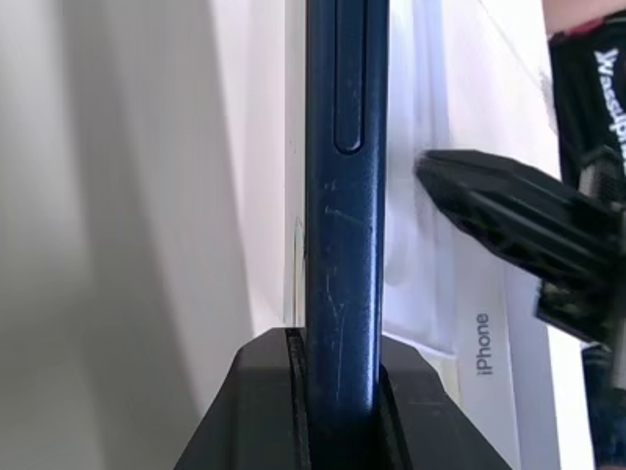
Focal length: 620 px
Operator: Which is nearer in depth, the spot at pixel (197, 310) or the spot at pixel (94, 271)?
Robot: The spot at pixel (94, 271)
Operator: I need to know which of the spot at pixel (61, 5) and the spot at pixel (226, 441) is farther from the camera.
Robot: The spot at pixel (61, 5)
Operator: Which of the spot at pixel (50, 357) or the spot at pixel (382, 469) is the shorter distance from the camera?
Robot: The spot at pixel (382, 469)
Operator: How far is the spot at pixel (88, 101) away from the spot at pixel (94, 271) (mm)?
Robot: Approx. 34 mm
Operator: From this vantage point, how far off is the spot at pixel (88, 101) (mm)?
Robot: Approx. 122 mm
